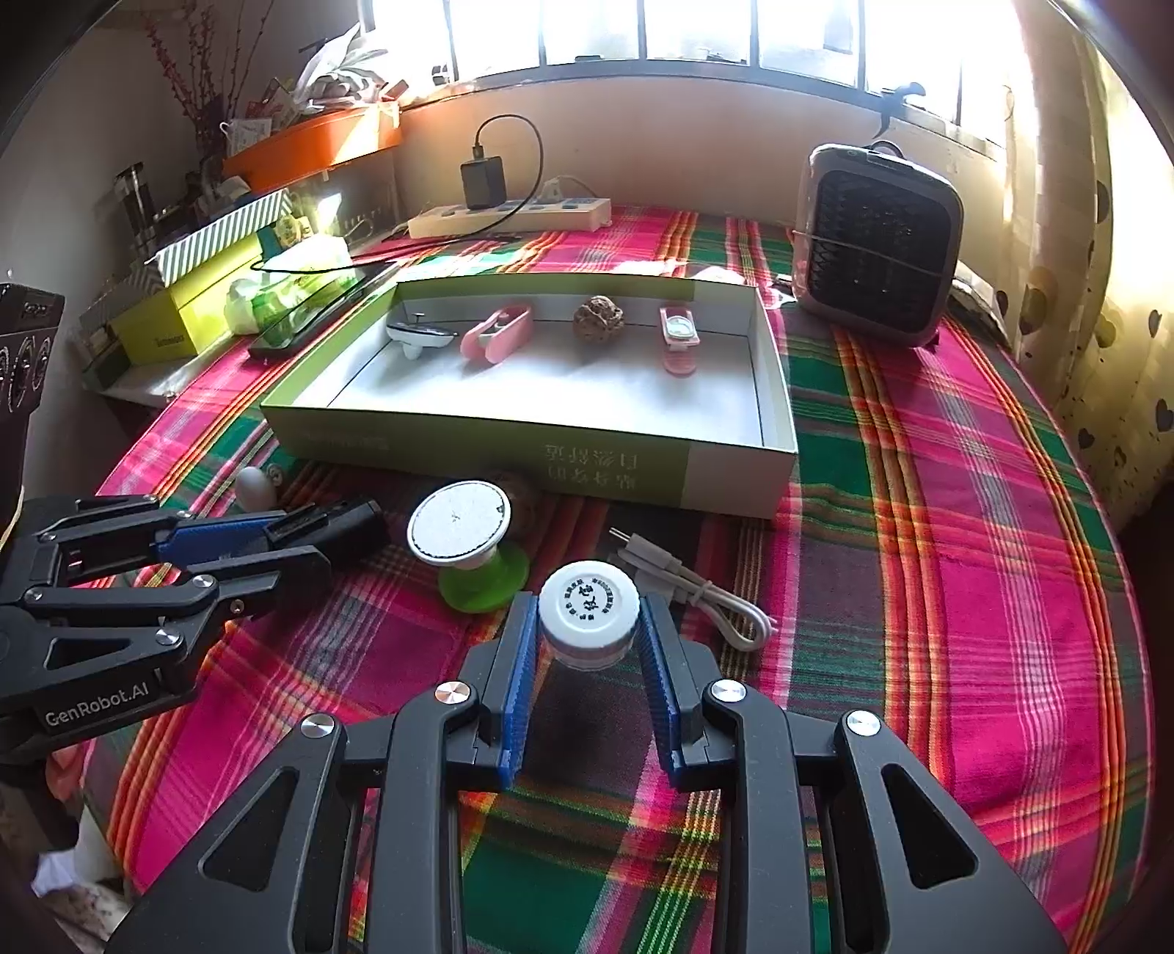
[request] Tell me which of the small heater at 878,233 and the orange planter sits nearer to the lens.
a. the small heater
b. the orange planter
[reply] a
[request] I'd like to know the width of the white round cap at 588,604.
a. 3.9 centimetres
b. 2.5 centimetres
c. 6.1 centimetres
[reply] b
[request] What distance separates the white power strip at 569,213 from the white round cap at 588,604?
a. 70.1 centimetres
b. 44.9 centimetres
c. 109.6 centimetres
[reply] b
